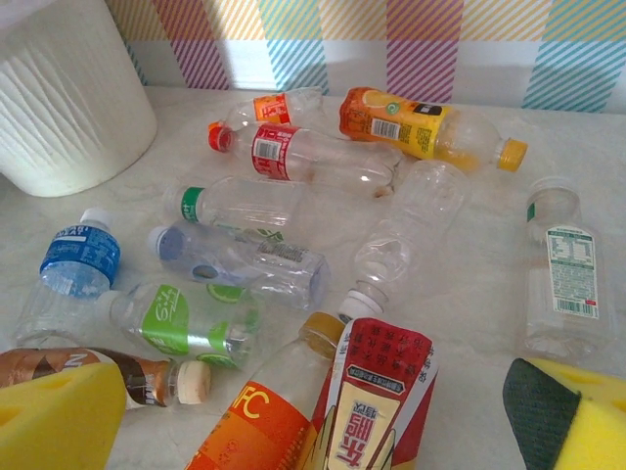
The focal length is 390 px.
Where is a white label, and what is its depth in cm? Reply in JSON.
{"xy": [559, 274], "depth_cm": 26.6}
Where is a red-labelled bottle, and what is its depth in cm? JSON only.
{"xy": [279, 152], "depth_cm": 41.5}
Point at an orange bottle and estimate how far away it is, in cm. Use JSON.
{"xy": [254, 431], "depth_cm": 23.3}
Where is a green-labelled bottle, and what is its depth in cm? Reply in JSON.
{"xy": [186, 318], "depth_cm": 29.4}
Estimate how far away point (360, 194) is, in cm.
42.2
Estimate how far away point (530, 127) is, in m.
0.453
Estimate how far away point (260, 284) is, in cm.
32.9
